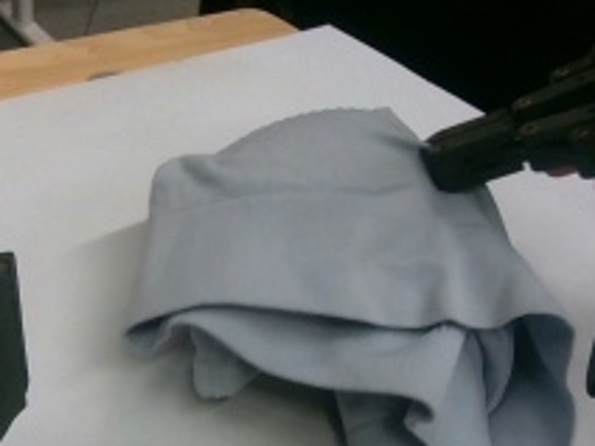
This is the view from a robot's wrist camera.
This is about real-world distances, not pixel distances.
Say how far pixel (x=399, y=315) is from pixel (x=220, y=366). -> Straight line: 7.7cm.
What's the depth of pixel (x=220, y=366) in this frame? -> Approximately 25.1cm.
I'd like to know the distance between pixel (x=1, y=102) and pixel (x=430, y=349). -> ~32.7cm
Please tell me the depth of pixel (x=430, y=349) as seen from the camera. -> Somewhere near 23.0cm.
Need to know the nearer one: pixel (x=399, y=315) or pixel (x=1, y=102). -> The nearer one is pixel (x=399, y=315).
